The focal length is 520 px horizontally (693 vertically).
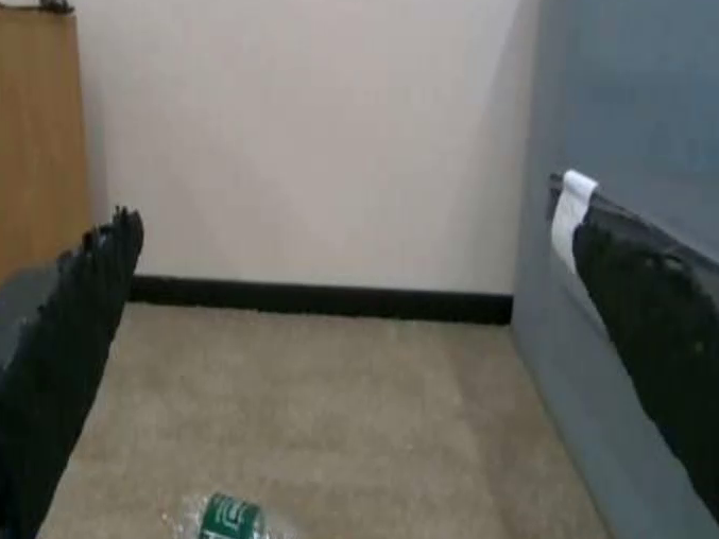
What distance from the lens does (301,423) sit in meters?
0.789

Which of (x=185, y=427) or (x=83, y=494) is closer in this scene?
(x=83, y=494)

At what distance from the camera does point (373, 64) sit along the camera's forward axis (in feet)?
3.158

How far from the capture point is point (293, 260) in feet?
3.439

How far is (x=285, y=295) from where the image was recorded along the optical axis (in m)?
1.058

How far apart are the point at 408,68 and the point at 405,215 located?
0.703 feet

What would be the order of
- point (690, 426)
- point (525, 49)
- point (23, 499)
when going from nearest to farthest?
point (23, 499)
point (690, 426)
point (525, 49)

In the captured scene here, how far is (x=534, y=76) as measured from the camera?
95.5 centimetres

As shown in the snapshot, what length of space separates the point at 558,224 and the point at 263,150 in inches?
21.38

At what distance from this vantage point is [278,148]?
99.2 cm

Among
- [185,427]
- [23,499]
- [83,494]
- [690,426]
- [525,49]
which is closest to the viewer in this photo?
[23,499]

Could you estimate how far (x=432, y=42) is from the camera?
0.957 metres

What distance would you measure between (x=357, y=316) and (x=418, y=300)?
0.421ft

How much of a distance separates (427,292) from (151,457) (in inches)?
23.29

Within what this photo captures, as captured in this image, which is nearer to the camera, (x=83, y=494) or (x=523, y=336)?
(x=83, y=494)

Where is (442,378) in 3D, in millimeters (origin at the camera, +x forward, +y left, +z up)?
(919, -141, -140)

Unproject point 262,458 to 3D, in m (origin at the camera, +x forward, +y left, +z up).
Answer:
(0.717, 0.135, -0.197)

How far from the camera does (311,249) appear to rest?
41.10 inches

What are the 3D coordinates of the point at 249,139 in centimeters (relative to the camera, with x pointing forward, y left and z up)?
(98.6, 21.7, 19.1)

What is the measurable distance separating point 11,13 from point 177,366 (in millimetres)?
482

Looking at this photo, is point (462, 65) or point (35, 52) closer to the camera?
point (35, 52)

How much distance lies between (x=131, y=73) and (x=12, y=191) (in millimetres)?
331

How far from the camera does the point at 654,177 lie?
72.7 cm
